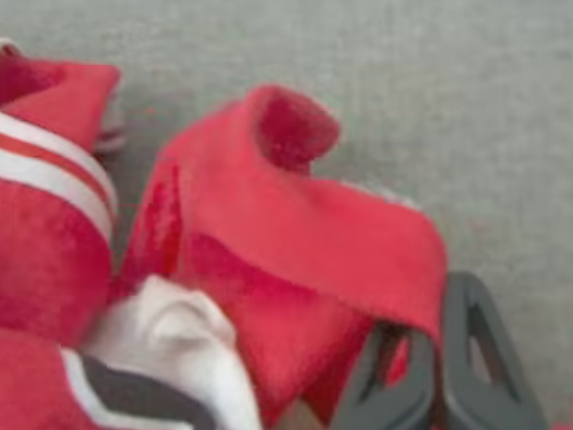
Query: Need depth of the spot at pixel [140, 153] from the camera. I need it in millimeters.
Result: 217 mm
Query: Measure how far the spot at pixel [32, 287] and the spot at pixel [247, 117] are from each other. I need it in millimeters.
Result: 59 mm
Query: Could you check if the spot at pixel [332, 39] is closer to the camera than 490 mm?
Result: yes
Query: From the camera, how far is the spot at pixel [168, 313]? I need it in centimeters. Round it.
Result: 15 cm
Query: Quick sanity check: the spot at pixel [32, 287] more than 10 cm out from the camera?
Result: yes
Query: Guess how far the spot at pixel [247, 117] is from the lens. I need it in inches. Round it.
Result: 6 in
